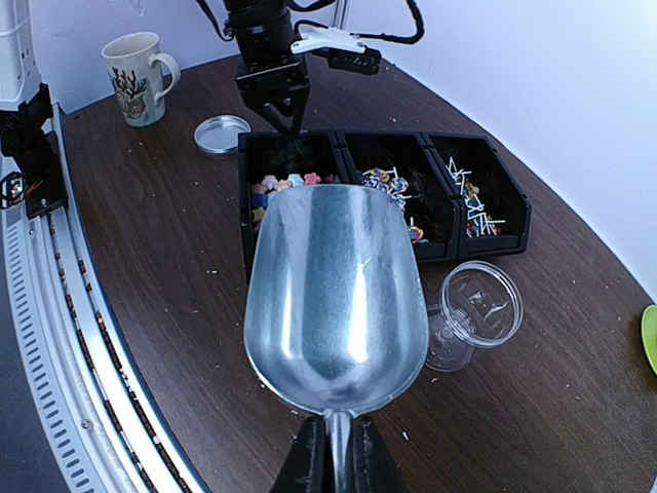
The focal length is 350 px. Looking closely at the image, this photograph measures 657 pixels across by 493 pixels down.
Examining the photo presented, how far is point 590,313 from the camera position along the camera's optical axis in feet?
1.38

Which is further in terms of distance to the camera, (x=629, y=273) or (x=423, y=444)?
(x=629, y=273)

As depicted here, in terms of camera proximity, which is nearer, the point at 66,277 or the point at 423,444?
the point at 423,444

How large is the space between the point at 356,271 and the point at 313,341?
3.1 cm

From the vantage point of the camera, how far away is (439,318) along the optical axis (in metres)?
0.38

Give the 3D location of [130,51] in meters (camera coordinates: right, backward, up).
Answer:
(-0.327, -0.436, 0.310)

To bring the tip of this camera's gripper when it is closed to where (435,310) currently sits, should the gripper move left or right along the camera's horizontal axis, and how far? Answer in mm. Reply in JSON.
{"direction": "right", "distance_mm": 117}

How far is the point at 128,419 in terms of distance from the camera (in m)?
0.27

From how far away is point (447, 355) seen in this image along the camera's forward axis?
35.6 cm

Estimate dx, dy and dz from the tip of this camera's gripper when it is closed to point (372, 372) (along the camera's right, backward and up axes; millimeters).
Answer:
(10, -13, 14)

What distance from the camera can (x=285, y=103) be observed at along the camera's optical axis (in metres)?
0.35

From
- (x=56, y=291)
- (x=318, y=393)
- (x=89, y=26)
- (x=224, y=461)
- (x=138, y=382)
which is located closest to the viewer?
(x=318, y=393)

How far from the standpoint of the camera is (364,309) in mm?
118

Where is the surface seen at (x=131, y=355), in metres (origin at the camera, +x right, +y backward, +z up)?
(-0.208, -0.305, -0.115)

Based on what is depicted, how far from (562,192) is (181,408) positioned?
2.294ft

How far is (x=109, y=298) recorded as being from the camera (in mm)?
334

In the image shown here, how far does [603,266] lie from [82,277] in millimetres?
783

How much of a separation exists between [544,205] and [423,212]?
0.901 ft

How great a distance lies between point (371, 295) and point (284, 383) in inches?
1.70

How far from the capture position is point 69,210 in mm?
391

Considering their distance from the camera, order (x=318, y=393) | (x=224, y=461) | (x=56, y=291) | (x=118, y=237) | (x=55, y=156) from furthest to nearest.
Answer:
1. (x=55, y=156)
2. (x=118, y=237)
3. (x=56, y=291)
4. (x=224, y=461)
5. (x=318, y=393)

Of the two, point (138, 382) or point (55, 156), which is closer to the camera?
point (138, 382)

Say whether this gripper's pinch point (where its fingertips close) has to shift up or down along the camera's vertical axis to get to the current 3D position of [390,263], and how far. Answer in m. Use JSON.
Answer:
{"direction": "up", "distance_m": 0.048}

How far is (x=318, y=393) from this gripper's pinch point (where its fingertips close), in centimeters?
1.3

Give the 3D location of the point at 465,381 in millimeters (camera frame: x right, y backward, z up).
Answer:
(145, -344, -151)

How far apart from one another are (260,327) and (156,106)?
1.727ft

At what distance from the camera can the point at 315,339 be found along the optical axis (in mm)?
111
